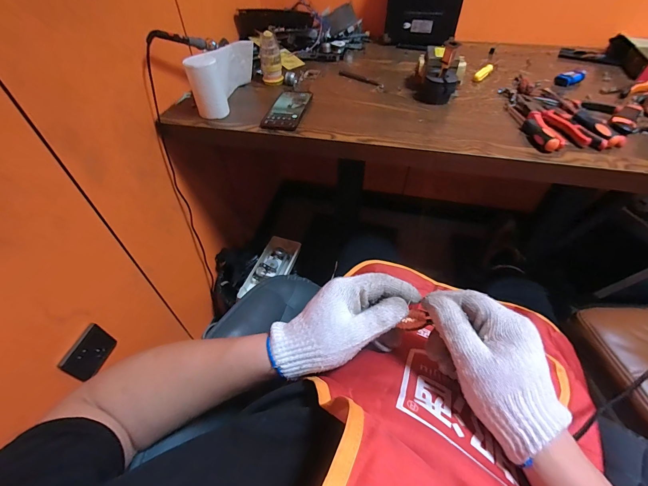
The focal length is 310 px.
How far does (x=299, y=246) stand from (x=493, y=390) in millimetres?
804

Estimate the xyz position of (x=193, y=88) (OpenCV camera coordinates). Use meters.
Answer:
(-0.245, -0.291, 0.575)

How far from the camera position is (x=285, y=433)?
0.839ft

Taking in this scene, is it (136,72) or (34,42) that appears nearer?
(34,42)

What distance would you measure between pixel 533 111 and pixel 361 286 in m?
0.563

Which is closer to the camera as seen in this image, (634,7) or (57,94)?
(57,94)

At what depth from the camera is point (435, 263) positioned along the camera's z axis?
1392 mm

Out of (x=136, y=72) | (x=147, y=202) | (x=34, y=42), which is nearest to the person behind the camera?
(x=34, y=42)

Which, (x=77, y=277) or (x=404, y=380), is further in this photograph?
(x=77, y=277)

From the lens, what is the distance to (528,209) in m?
1.139

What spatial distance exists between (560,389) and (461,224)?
96.7cm

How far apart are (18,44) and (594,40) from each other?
1.292 meters

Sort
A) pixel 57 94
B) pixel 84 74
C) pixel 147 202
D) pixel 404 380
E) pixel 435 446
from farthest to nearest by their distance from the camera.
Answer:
pixel 147 202
pixel 84 74
pixel 57 94
pixel 404 380
pixel 435 446

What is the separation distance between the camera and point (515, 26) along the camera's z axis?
3.041 ft

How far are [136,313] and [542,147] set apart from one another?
870mm

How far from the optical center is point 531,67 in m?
0.775

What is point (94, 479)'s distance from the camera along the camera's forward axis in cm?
23.2

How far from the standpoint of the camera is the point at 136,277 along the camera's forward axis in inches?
26.54

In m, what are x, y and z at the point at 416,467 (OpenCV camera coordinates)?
(0.054, 0.132, 0.180)

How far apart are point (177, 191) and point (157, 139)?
130 millimetres

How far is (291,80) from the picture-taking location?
2.337 ft

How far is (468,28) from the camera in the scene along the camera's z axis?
95.6 cm

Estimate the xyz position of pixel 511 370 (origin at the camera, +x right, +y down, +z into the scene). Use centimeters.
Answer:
(14.8, 10.1, 24.2)
